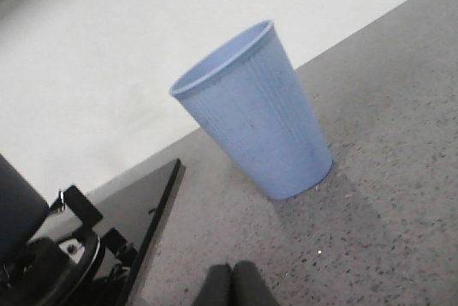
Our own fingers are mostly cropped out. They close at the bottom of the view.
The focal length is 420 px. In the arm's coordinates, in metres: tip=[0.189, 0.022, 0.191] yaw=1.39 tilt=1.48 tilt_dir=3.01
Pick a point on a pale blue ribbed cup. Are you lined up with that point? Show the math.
Pale blue ribbed cup: pixel (243, 93)
Spot straight below the gripper: below the image
Gap right in the image ≈ 0.012 m
Gap up in the image ≈ 0.158 m
Image right, in the arm's axes = (cos(yaw), sin(yaw)) = (cos(1.39), sin(1.39)) = (0.180, 0.984)
Image up, in the arm's axes = (-sin(yaw), cos(yaw)) = (-0.984, 0.180)
Move = gap right × image right + gap up × image up = 0.012 × (0.180, 0.984) + 0.158 × (-0.984, 0.180) = (-0.153, 0.040) m
Goal = tip + move = (0.189, 0.022) + (-0.153, 0.040) = (0.036, 0.062) m
Length of the move = √((-0.153)² + 0.040²) = 0.158 m
Lined up (within 0.02 m)? 0.158 ≥ 0.02, so no
